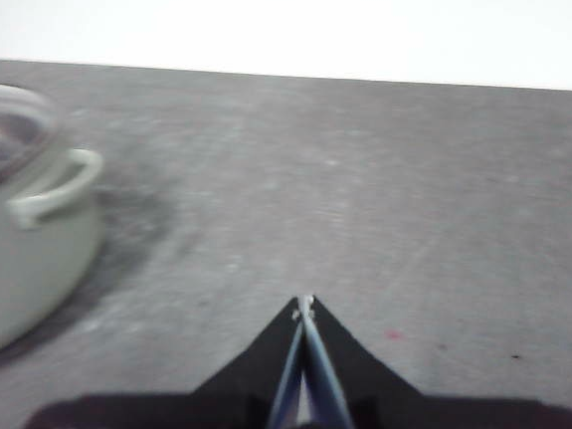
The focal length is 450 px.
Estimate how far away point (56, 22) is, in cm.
82.7
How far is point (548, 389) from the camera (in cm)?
30.8
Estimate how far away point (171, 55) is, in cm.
81.7
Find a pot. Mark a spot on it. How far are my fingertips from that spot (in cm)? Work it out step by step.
Where the fingertips would meet: pixel (303, 308), depth ≈ 13.4 cm
Pot: pixel (28, 254), depth ≈ 31.3 cm
Forward = object depth − fingertip depth = 31.3 − 13.4 = 17.9 cm
Right of the fingertips ≈ -19.2 cm
Down from the fingertips ≈ -0.3 cm
Straight-line distance = √(forward² + right² + down²) = √(17.9² + (-19.2)² + (-0.3)²) = 26.3 cm
